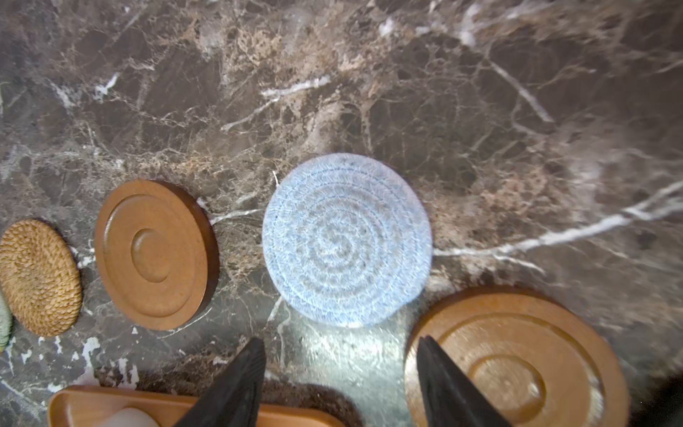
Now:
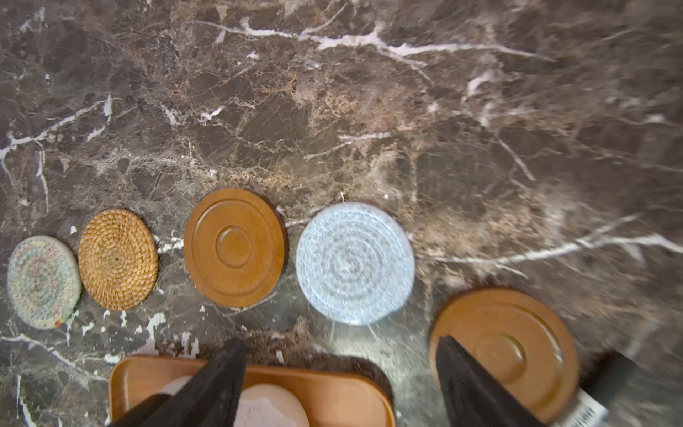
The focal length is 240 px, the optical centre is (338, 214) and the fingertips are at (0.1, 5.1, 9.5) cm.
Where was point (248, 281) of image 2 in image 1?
[173, 297]
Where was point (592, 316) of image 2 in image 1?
[651, 324]
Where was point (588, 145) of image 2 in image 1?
[645, 49]
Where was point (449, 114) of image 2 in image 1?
[411, 33]
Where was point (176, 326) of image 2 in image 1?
[112, 352]
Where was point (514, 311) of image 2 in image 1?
[525, 324]
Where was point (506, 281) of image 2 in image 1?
[511, 279]
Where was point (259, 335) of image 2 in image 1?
[199, 360]
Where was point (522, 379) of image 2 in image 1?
[538, 417]
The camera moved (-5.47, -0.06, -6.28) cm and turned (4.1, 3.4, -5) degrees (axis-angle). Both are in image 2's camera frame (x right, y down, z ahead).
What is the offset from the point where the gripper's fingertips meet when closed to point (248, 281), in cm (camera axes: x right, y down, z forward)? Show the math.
Same point in image 1: (173, 297)
Lens distortion: small
Without the rotation = (173, 297) rotated by (-4.1, -3.4, 5) degrees = (138, 304)
Disparity in x = 138 - 248 = -110 px
Pixels from centre = 138 - 338 = -200 px
Depth = (focal length * move right - pixels from centre * move ahead) / disparity = (240 * (-5.47) - (-200) * (-6.28)) / (-110) = (-1312.8 - 1256) / (-110) = -2568.8 / (-110) = 23.4 cm
Right of the camera: about -8.8 cm
Down from the camera: about 6.1 cm
From the fingertips = (right, down, depth) - fingertips = (-8.8, 6.1, 23.4) - (0.1, 5.1, 9.5) = (-8.9, 1.0, 13.9) cm
Is that point where the fingertips would close? no
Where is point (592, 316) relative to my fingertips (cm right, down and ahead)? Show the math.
Same point in image 1: (651, 324)
Lens distortion: small
Without the rotation = (651, 324) rotated by (-4.1, -3.4, 5) degrees = (615, 363)
Disparity in y = 363 - 316 = 47 px
Pixels from centre = 363 - 214 = 149 px
Depth = (focal length * move down - pixels from centre * move ahead) / disparity = (240 * (-0.06) - 149 * (-6.28)) / 47 = (-14.4 - (-935.72)) / 47 = 921.32 / 47 = 19.6 cm
Right of the camera: about 20.9 cm
Down from the camera: about 7.8 cm
From the fingertips = (right, down, depth) - fingertips = (20.9, 7.8, 19.6) - (0.1, 5.1, 9.5) = (20.8, 2.7, 10.1) cm
Is that point where the fingertips would close? no
